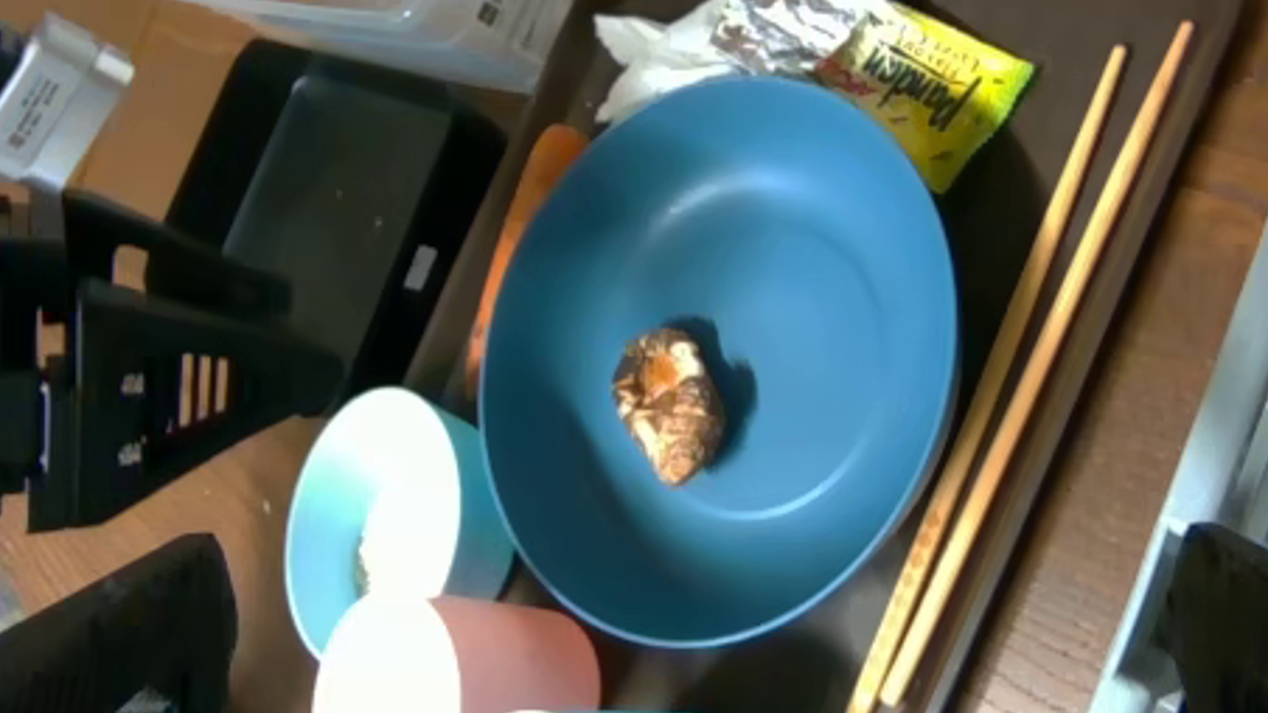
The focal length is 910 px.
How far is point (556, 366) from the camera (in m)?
0.39
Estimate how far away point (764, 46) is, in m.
0.36
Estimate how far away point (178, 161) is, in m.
0.73
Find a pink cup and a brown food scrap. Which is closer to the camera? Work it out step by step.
Pink cup: pixel (444, 661), depth ~ 30.6 cm
Brown food scrap: pixel (669, 405), depth ~ 34.4 cm
Comparison: 30.6 < 34.4
Closer to the camera: pink cup
